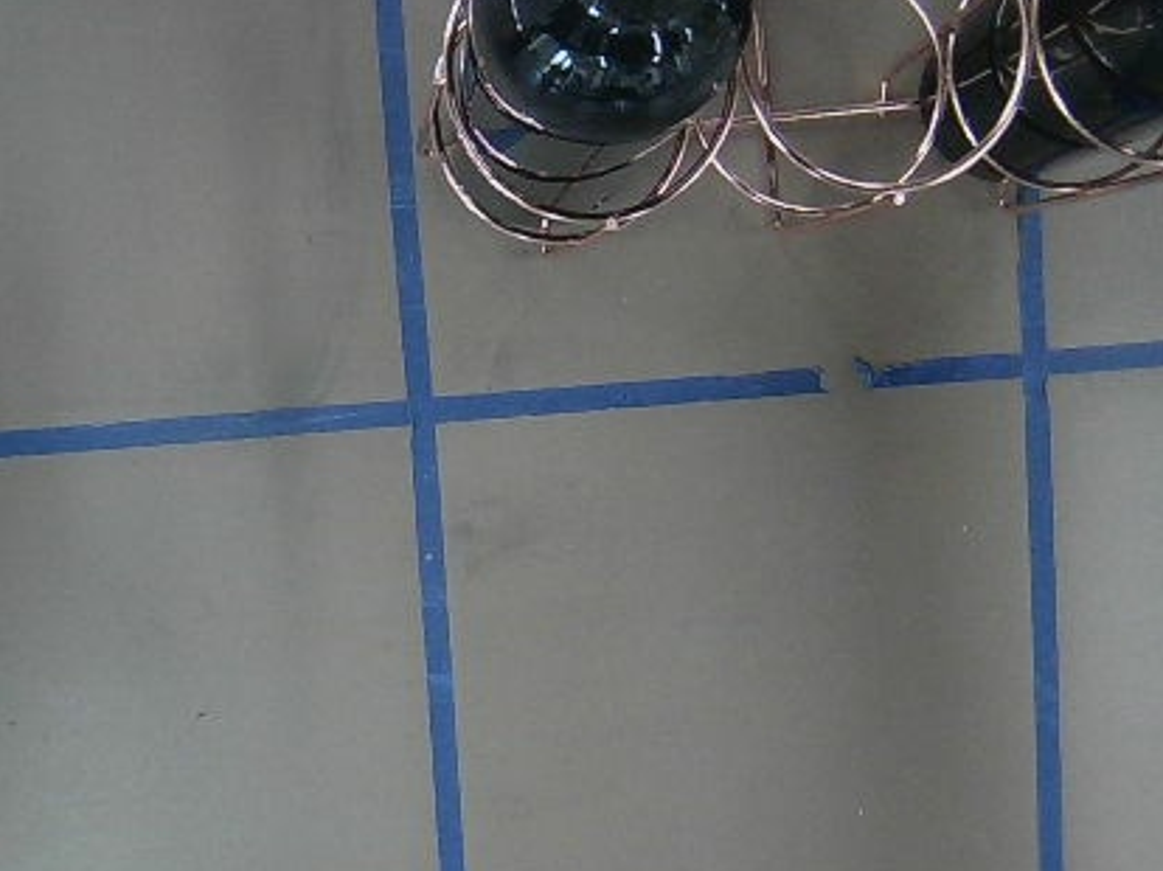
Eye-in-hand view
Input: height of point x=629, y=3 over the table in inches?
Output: Approx. 7.5 inches.
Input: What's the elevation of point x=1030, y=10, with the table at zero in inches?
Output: Approx. 4.4 inches.
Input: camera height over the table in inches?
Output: Approx. 19.6 inches.
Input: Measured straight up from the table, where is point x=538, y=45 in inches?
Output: Approx. 6.7 inches.
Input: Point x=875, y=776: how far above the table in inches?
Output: Approx. 0.0 inches.
